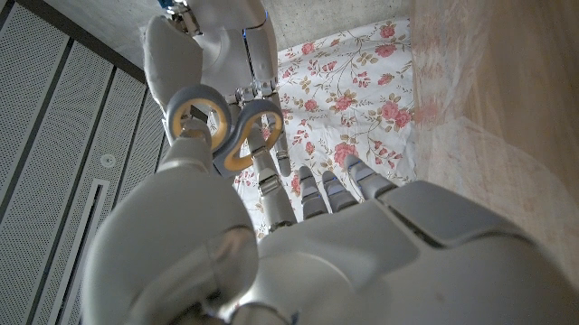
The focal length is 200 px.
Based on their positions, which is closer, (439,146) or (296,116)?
(439,146)

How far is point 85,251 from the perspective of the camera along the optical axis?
3.589 feet

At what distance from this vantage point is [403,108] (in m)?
0.655

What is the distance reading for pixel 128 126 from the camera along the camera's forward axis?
1288 millimetres

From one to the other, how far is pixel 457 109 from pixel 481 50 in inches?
3.47

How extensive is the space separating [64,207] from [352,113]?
1440 mm

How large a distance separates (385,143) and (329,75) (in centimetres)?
33.6

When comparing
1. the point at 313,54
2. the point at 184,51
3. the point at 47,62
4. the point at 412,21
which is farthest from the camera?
the point at 47,62

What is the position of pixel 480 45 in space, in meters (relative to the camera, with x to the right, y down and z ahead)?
(0.238, -0.136, 0.245)

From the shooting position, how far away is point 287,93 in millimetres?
878

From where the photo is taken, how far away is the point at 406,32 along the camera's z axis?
704 millimetres

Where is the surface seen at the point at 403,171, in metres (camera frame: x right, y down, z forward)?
(0.357, 0.012, 0.604)

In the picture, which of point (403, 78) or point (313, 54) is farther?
point (313, 54)

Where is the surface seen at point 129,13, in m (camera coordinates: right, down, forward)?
(-0.742, -0.681, 0.968)

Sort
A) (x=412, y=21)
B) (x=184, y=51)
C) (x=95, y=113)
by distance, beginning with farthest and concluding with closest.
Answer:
1. (x=95, y=113)
2. (x=412, y=21)
3. (x=184, y=51)

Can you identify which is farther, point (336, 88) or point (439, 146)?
point (336, 88)

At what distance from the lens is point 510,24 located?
195 millimetres

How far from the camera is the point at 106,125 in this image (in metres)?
1.186

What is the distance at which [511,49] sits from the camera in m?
0.195

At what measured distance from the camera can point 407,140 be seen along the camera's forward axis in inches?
24.68

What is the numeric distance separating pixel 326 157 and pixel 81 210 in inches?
51.75

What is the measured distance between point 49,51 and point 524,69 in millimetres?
1639

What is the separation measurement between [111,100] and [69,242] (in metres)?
0.747
